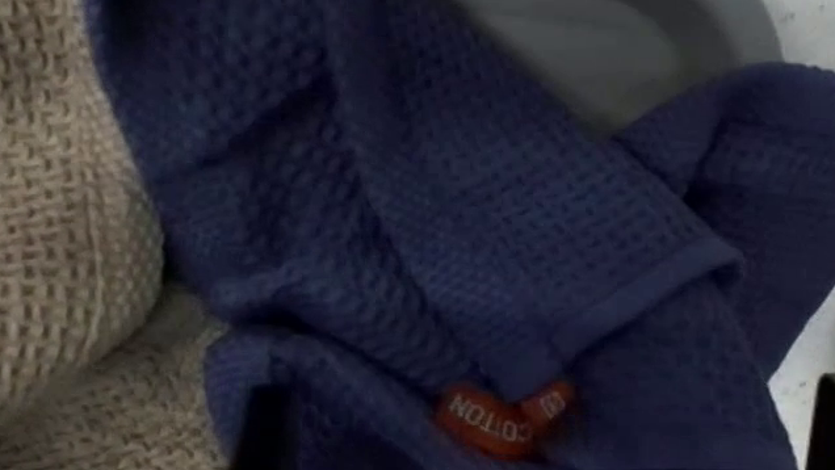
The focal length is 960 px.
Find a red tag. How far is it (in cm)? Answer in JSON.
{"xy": [494, 422], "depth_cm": 22.4}
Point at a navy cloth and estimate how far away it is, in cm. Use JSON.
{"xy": [431, 229], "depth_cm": 21.5}
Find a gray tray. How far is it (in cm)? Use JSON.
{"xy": [582, 32], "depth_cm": 24.2}
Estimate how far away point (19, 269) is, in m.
0.203
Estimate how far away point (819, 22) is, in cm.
25.2
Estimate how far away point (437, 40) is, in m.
0.214
